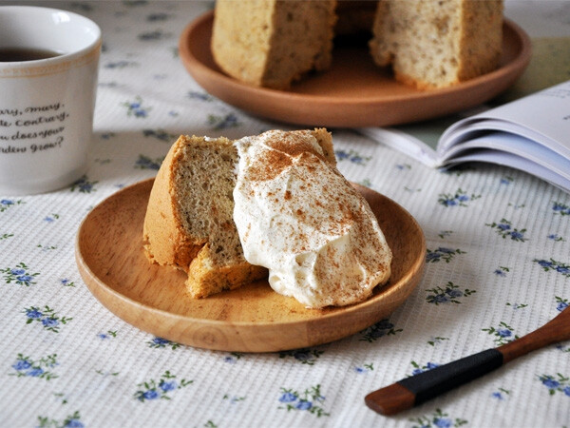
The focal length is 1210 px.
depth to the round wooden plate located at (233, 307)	55.7 cm.
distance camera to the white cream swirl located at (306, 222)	55.4 cm.
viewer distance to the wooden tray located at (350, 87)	80.2 cm.
